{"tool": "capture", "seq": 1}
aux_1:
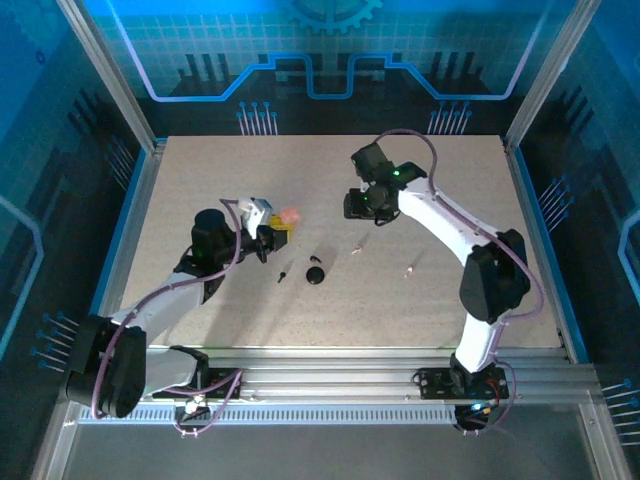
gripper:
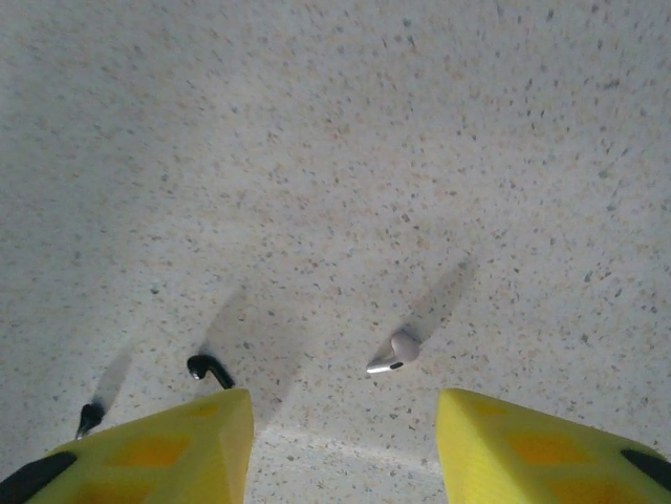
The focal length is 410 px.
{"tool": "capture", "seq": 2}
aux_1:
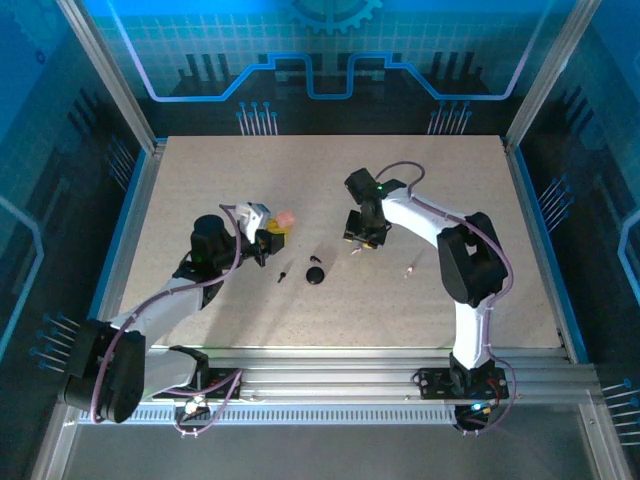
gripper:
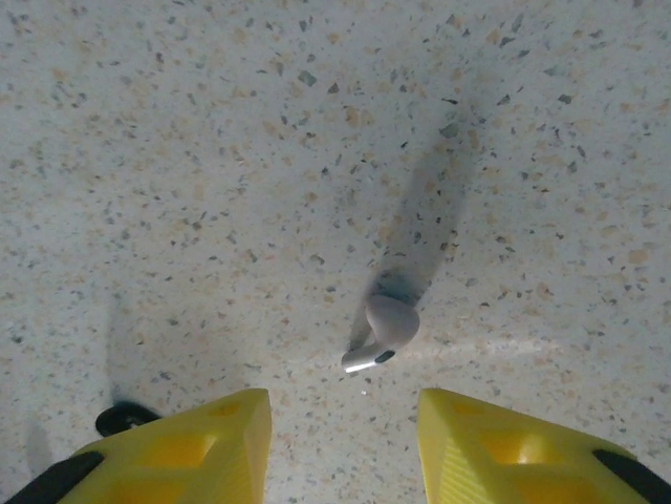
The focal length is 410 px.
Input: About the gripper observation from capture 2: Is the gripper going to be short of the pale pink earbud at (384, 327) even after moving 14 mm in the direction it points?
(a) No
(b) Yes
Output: b
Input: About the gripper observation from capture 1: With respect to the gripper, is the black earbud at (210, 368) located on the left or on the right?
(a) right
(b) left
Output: b
